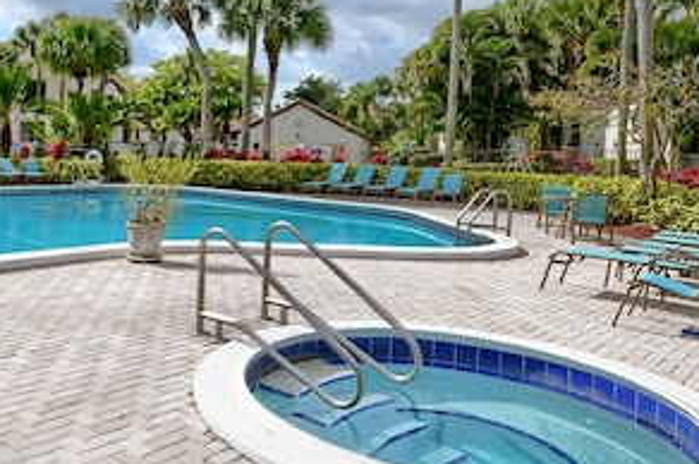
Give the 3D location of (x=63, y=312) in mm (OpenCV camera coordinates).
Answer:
(-2707, 779, 6572)

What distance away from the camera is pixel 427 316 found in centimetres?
761

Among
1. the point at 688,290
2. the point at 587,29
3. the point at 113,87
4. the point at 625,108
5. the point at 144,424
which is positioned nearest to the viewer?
the point at 144,424

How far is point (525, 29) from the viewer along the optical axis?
32839mm

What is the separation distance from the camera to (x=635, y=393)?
594 cm

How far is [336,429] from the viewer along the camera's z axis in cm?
523

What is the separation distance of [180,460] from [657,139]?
58.8ft

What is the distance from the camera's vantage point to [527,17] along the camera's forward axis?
32592 millimetres

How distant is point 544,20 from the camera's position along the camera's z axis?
3200 centimetres

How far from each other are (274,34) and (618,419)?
24358 millimetres

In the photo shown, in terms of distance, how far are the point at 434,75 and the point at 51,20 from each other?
1985 centimetres

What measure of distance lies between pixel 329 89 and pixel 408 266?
5886 centimetres

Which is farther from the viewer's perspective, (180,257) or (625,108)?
(625,108)

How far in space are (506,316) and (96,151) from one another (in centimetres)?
2211

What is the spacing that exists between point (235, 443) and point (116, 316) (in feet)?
9.86

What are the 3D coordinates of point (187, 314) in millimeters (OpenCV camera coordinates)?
(-1561, 792, 6890)

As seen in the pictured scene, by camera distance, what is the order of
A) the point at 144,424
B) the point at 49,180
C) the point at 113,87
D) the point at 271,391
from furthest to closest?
the point at 113,87 → the point at 49,180 → the point at 271,391 → the point at 144,424

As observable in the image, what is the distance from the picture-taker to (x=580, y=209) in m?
13.8

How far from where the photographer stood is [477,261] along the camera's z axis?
11412 mm

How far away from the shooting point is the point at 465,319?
25.2ft

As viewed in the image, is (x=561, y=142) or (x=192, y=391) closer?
(x=192, y=391)

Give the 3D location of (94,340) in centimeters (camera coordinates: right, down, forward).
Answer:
(-209, 90, 575)

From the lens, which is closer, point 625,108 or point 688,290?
point 688,290
